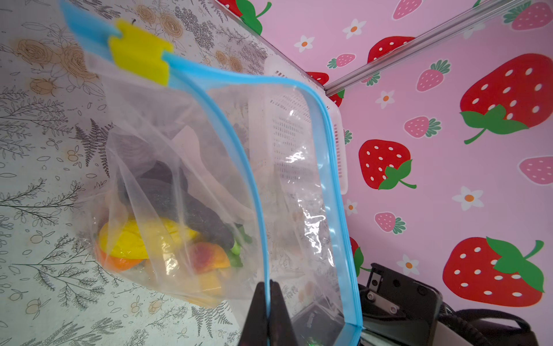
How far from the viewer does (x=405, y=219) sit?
0.66 meters

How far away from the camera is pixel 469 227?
0.55 m

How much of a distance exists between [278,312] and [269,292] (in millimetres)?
12

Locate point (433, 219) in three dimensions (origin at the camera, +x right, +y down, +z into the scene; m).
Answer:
(0.519, 0.111, 0.605)

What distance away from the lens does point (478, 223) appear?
21.18 inches

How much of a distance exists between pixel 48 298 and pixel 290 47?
2.449 ft

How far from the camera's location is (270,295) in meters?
0.08

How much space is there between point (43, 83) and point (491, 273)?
98.3 centimetres

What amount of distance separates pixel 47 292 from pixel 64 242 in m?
0.05

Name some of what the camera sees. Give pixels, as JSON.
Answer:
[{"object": "blue zipper", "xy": [227, 143]}, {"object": "yellow slider", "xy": [139, 50]}]

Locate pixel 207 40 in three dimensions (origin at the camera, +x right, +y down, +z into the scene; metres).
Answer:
(-0.131, -0.283, 0.416)

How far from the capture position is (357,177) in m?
0.77

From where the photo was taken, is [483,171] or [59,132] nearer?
[59,132]

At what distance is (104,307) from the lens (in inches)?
9.86

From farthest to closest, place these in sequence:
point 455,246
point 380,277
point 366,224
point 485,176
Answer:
point 366,224
point 455,246
point 485,176
point 380,277

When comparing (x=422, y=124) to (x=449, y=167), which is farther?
(x=422, y=124)

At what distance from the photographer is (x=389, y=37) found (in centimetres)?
62.9

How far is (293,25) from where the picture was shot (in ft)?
1.83
